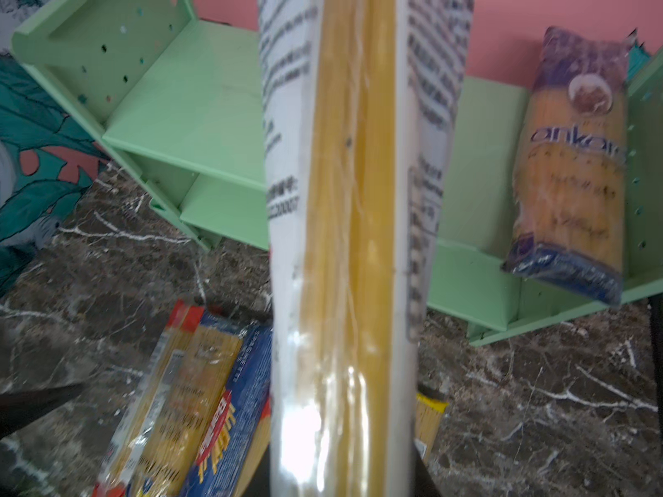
[INFO] the spot at (156, 234) or the spot at (211, 87) nearer camera: the spot at (211, 87)
[INFO] deeper object, the spot at (603, 111) vs the spot at (581, 234): the spot at (603, 111)
[INFO] depth to the spot at (520, 254): 192 millimeters
[INFO] depth at the spot at (630, 92): 258 millimeters
[INFO] the spot at (153, 296) depth from viewpoint: 514 millimeters
[INFO] the spot at (630, 92) / the spot at (581, 234) distance: 182 millimeters
